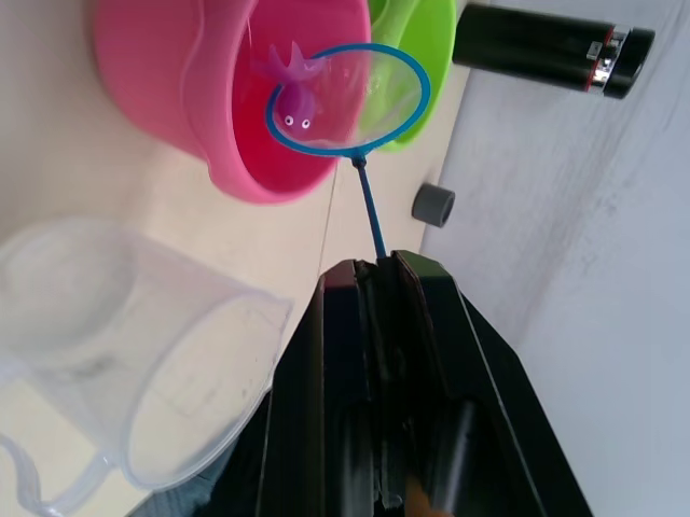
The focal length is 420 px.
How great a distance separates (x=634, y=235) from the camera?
0.645 metres

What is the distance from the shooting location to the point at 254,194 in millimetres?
178

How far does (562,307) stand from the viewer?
743mm

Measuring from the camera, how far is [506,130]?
0.656m

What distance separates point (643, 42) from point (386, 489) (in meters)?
0.524

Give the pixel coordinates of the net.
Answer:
[372,210]

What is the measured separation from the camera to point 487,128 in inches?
26.24

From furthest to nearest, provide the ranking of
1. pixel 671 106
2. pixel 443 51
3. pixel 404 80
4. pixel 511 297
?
1. pixel 511 297
2. pixel 671 106
3. pixel 443 51
4. pixel 404 80

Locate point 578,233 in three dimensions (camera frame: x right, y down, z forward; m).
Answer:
(0.383, -0.038, 0.686)

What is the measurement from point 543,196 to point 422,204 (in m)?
0.207

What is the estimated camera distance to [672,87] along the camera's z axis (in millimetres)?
547

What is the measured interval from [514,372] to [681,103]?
2.212 ft

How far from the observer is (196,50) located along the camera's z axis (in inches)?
5.36

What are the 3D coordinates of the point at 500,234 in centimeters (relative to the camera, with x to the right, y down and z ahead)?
(27.4, -3.9, 74.1)

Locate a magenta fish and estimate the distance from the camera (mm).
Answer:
(293, 102), 194 mm

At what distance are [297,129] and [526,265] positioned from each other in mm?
654

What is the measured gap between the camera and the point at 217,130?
0.480 ft

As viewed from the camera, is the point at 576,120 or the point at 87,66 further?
the point at 576,120

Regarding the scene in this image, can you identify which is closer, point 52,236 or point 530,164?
point 52,236
